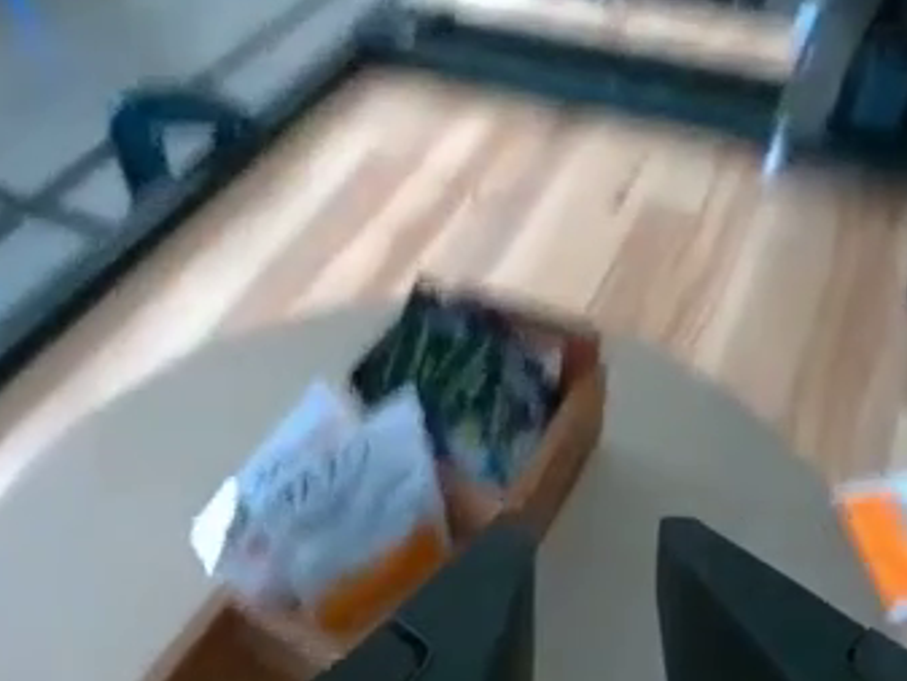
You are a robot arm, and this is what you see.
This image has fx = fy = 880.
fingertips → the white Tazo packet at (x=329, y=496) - 20 centimetres.
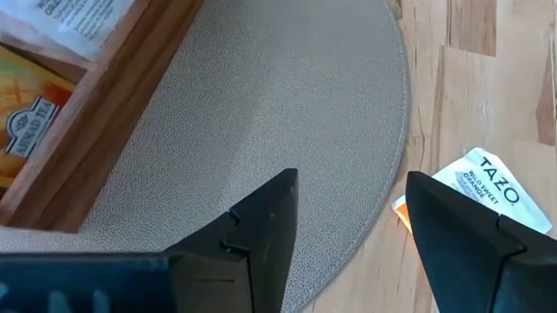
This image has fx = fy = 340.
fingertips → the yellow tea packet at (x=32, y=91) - 18 centimetres.
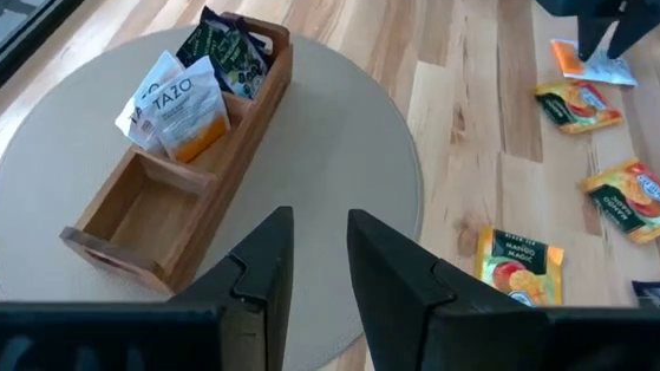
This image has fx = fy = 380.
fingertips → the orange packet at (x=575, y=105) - 41 centimetres.
